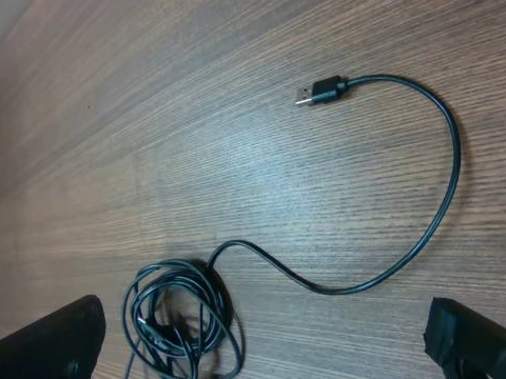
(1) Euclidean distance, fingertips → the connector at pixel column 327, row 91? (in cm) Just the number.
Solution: 15.0
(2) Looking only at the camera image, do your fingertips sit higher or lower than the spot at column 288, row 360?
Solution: higher
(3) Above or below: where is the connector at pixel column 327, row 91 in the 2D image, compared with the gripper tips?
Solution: above
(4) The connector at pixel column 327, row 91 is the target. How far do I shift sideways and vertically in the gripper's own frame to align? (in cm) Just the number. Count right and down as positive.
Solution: 3.3, -3.9
